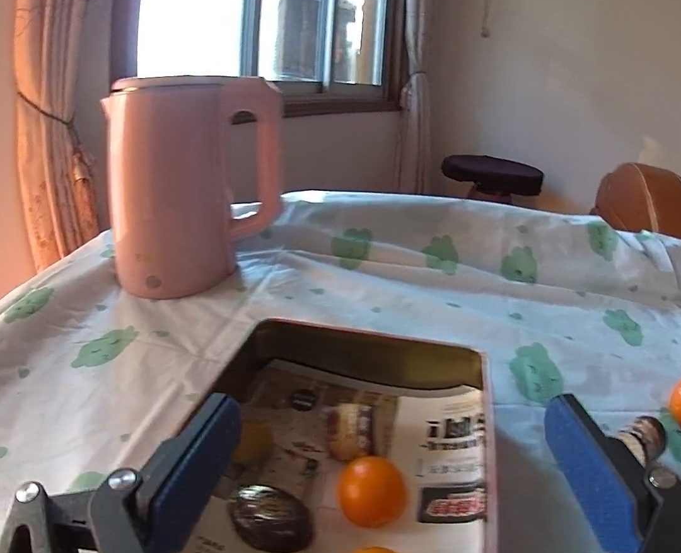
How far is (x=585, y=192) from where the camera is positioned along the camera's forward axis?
2068 millimetres

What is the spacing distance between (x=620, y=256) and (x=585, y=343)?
16.6 centimetres

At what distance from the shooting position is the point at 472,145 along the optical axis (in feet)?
7.72

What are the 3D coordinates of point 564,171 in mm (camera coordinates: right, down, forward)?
(1409, -693, 2100)

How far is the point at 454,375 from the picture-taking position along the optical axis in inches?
9.19

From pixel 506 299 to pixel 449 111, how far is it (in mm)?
2343

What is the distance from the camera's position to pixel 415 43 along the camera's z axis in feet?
6.44

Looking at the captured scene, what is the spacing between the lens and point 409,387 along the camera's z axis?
249 millimetres

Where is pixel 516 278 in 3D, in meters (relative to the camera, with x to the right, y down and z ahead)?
(0.193, 0.002, 0.394)

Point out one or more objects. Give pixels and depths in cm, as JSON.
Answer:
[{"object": "similar dark fruit", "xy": [270, 518], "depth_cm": 14.4}, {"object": "tin box", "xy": [488, 402], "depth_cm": 17.9}]

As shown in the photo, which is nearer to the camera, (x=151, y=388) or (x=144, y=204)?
(x=151, y=388)

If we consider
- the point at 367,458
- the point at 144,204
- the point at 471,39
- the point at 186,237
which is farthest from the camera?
the point at 471,39

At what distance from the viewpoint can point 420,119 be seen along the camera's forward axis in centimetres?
218.2

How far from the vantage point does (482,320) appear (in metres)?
0.32

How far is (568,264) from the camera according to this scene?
1.262 feet

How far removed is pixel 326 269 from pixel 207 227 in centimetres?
12.9

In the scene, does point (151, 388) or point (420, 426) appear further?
point (151, 388)

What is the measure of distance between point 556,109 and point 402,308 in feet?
7.71
